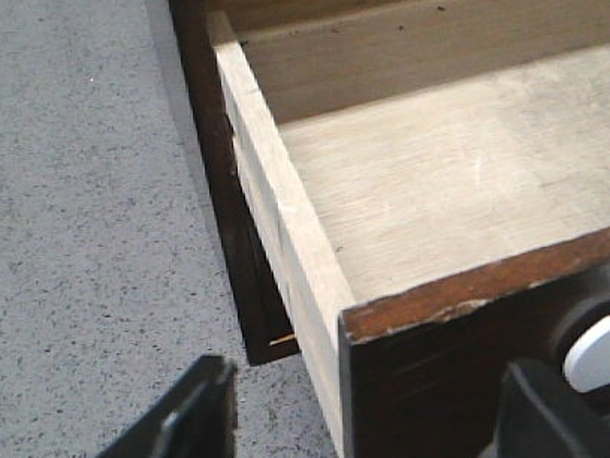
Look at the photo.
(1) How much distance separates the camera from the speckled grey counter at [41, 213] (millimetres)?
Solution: The camera is separated from the speckled grey counter at [41, 213] by 480 mm.
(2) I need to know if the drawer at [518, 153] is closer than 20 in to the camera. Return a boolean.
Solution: True
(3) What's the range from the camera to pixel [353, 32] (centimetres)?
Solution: From the lens, pixel [353, 32] is about 35.8 cm away.
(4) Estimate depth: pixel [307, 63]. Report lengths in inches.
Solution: In camera coordinates, pixel [307, 63] has a depth of 13.5 in.
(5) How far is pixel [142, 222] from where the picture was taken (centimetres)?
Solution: From the viewpoint of this photo, pixel [142, 222] is 46.6 cm away.
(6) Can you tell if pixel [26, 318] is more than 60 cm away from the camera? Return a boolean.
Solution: False
